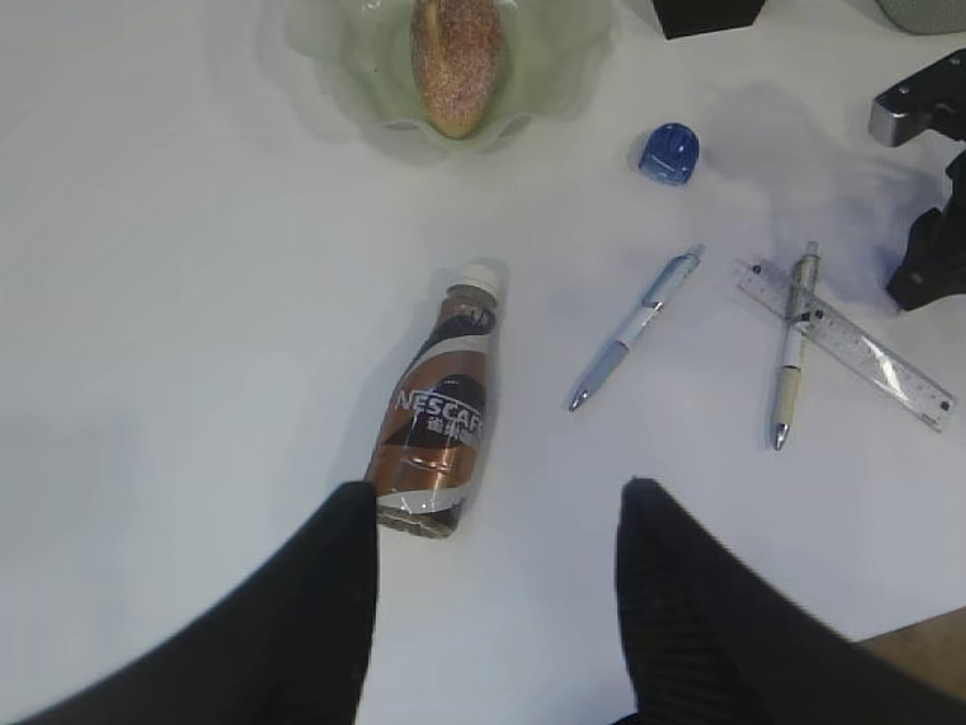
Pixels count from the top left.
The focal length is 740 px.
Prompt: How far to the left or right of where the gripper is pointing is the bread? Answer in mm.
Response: 22 millimetres to the left.

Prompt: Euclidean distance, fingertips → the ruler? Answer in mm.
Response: 432 millimetres.

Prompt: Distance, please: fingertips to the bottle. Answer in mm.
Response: 286 millimetres.

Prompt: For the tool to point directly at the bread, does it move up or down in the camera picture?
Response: Up.

